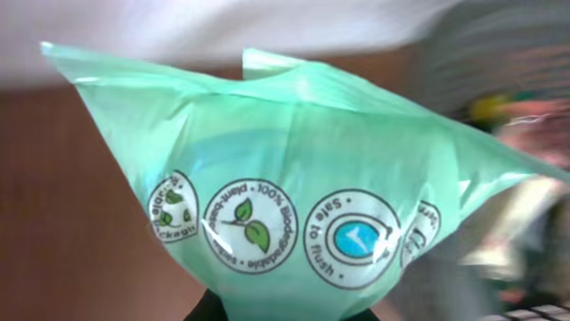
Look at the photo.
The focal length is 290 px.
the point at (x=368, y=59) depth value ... 45.6 centimeters
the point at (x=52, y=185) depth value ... 41.0 centimeters
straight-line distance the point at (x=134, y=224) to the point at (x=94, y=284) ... 9.3 centimeters
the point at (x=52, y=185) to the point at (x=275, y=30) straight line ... 39.1 centimeters
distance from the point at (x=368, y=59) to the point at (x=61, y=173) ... 49.0 centimeters
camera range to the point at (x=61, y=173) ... 41.4 centimeters
